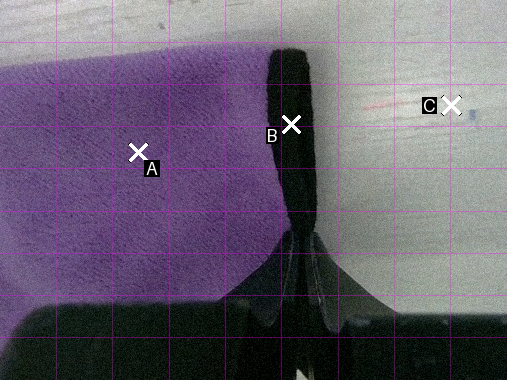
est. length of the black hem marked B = 0.06 m.
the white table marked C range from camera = 0.13 m.
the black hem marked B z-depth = 0.12 m.
